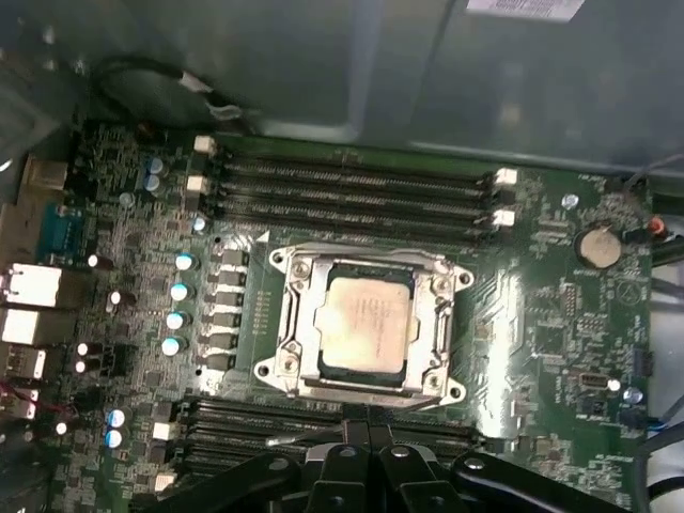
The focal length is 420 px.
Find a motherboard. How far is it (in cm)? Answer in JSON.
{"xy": [279, 283], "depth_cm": 21.6}
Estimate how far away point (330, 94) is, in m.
0.18
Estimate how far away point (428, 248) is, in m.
0.22
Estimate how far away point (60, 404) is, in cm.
20.5
